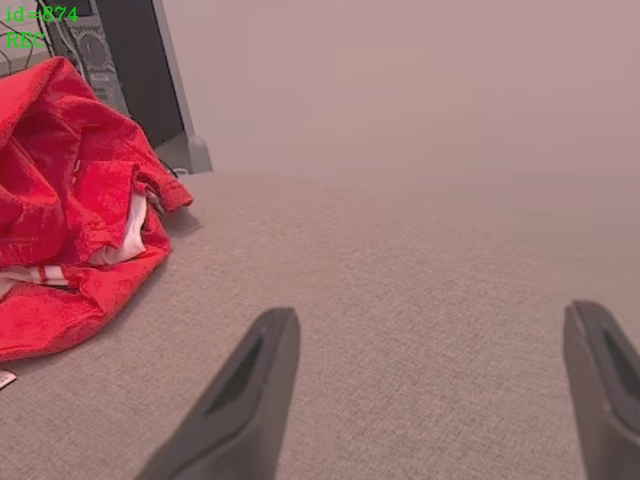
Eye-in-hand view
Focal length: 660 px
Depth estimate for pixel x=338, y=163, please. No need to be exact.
0.97m
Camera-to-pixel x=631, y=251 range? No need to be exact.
0.39m
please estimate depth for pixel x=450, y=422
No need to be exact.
0.27m
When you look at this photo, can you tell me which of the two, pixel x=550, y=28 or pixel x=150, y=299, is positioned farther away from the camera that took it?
pixel x=550, y=28
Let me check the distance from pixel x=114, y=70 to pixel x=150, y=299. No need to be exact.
1.56m
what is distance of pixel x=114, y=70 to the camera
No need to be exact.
1.83m
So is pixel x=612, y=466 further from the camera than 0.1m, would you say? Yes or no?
no
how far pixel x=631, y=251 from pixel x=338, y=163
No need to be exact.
0.61m
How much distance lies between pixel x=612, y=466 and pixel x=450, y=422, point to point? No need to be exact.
0.20m
